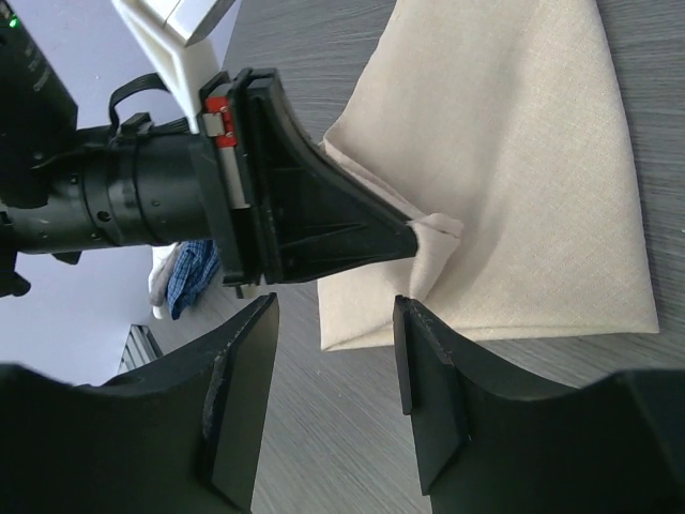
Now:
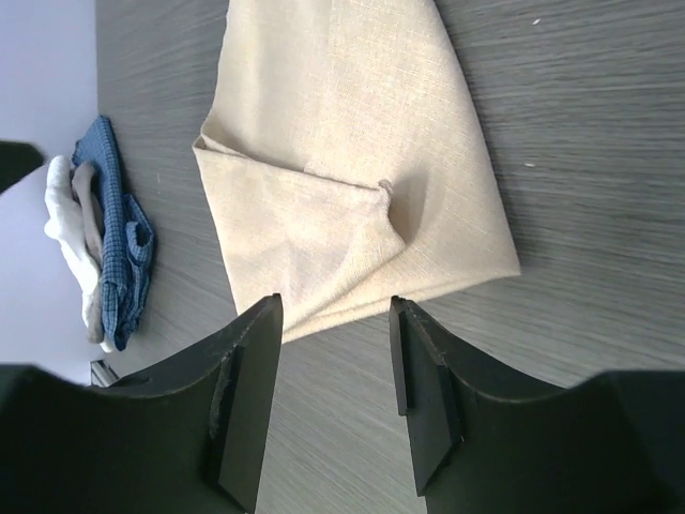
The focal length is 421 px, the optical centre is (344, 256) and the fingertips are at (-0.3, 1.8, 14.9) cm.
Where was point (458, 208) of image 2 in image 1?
[598, 257]
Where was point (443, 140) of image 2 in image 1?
[596, 191]
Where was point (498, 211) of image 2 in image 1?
[643, 269]
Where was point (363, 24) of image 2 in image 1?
[534, 71]
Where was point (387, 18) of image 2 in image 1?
[563, 71]
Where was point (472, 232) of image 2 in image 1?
[610, 282]
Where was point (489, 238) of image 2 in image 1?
[631, 292]
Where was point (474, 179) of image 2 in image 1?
[625, 234]
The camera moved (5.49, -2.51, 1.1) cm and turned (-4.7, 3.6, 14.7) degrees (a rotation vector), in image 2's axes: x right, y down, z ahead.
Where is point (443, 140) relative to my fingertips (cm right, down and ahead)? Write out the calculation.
In image 1: (596, 191)
Lens distortion: small
With the camera's turn undone = (596, 191) rotated by (4.7, -3.6, -14.7) degrees = (538, 100)
Parallax in x = 538 − 443 = 95 px
Pixels from centre = 538 − 344 = 194 px
Depth = (focal length × move right − pixels from centre × move ahead) / parallax = (421 × 5.49 − 194 × 1.1) / 95 = (2311.29 − 213.4) / 95 = 2097.89 / 95 = 22.1 cm
Right of the camera = (x − centre x) × depth / focal length = (443 − 344) × 22.1 / 421 = 5.2 cm
Down from the camera = (y − centre y) × depth / focal length = (140 − 256) × 22.1 / 421 = -6.1 cm
Offset = (right, down, depth) − fingertips = (5.2, -6.1, 22.1) − (-0.3, 1.8, 14.9) = (5.5, -7.9, 7.2) cm
Between the fingers? no
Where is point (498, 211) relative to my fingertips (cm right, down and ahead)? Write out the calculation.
In image 1: (643, 269)
Lens distortion: small
With the camera's turn undone = (643, 269) rotated by (4.7, -3.6, -14.7) degrees = (597, 164)
Parallax in x = 597 − 498 = 99 px
Pixels from centre = 597 − 344 = 253 px
Depth = (focal length × move right − pixels from centre × move ahead) / parallax = (421 × 5.49 − 253 × 1.1) / 99 = (2311.29 − 278.3) / 99 = 2032.99 / 99 = 20.5 cm
Right of the camera = (x − centre x) × depth / focal length = (498 − 344) × 20.5 / 421 = 7.5 cm
Down from the camera = (y − centre y) × depth / focal length = (211 − 256) × 20.5 / 421 = -2.2 cm
Offset = (right, down, depth) − fingertips = (7.5, -2.2, 20.5) − (-0.3, 1.8, 14.9) = (7.8, -4.0, 5.6) cm
Between the fingers? no
